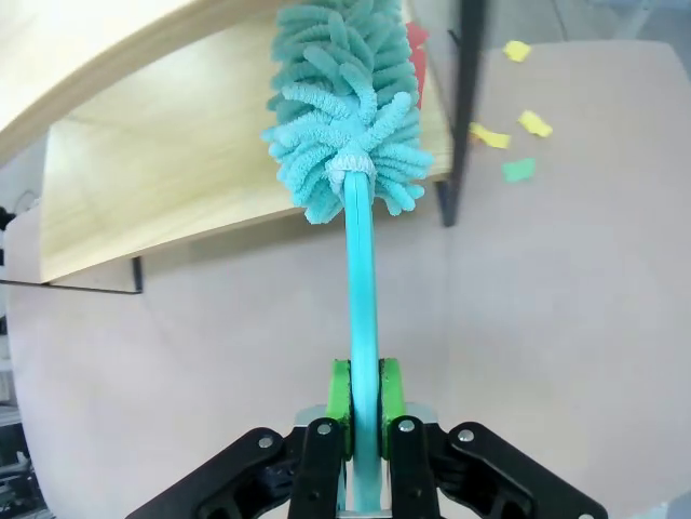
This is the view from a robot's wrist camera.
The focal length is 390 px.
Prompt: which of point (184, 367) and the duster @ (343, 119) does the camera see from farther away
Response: Point (184, 367).

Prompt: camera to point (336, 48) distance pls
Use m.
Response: 0.13 m.

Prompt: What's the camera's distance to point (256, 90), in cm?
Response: 28 cm.

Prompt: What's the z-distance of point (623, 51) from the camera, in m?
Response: 0.35 m.

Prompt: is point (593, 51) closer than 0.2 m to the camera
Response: No.

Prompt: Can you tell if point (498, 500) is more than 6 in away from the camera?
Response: No.

